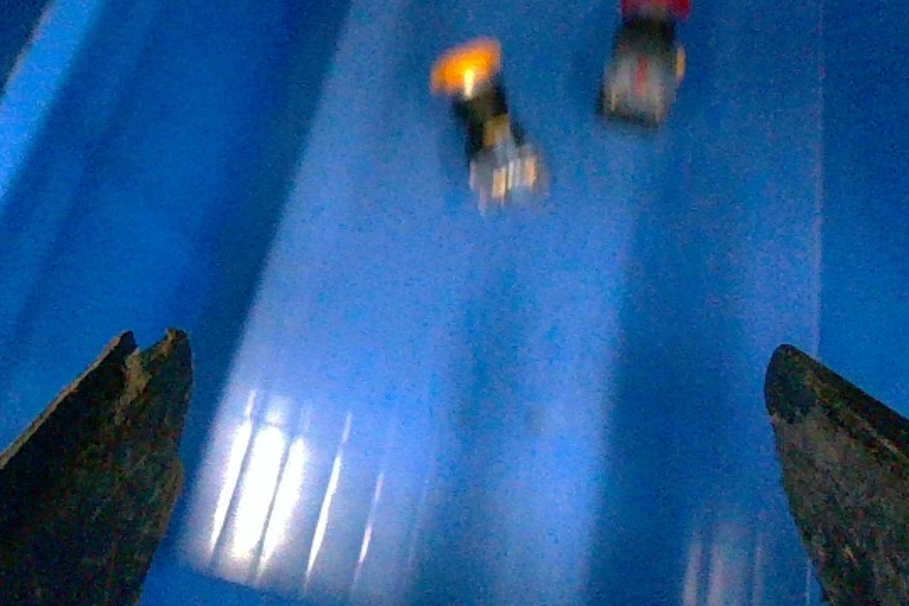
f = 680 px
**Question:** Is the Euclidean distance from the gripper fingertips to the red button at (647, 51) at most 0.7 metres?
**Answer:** yes

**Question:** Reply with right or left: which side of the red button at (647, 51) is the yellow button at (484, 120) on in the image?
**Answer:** left

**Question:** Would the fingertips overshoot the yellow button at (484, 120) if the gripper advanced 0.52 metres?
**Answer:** yes

